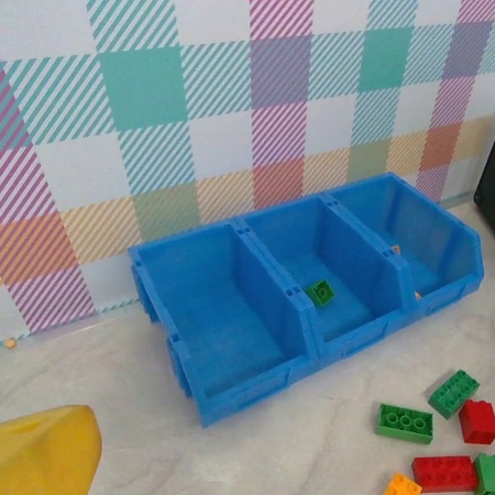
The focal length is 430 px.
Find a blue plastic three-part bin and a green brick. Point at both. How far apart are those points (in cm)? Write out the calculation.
Blue plastic three-part bin: pixel (222, 285), depth ≈ 66.8 cm
Green brick: pixel (398, 422), depth ≈ 50.7 cm
Gap across the image ≈ 28.5 cm
Depth gap = 66.8 - 50.7 = 16.1 cm
Total distance = √(gap across the image² + depth gap²) = √(28.5² + 16.1²) = 32.7 cm
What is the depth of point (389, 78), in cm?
66.9
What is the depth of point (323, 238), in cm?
70.5
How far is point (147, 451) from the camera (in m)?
0.482
